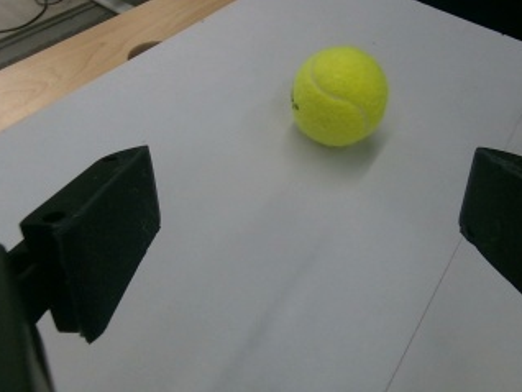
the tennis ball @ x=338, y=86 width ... 0.06 meters
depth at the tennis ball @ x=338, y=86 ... 0.22 meters
